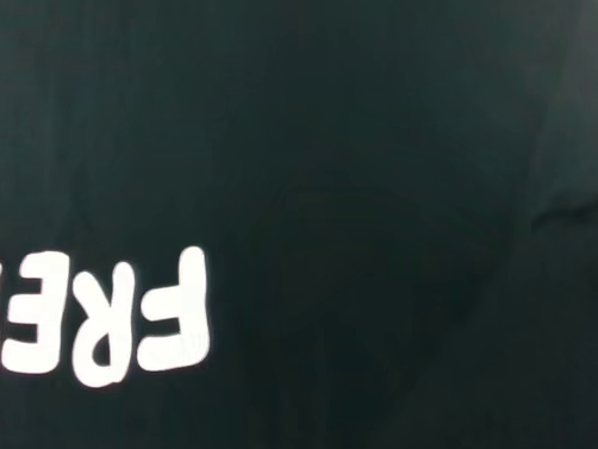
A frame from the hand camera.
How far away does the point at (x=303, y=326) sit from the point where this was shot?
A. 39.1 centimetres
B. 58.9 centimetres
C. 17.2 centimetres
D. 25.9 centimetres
D.
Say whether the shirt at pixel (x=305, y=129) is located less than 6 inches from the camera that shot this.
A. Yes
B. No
B.
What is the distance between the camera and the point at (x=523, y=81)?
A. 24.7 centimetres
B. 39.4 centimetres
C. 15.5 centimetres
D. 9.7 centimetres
A.
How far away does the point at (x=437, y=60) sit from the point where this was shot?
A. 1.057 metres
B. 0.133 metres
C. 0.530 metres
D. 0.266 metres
D.
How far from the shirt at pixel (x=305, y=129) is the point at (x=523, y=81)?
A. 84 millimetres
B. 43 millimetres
A.
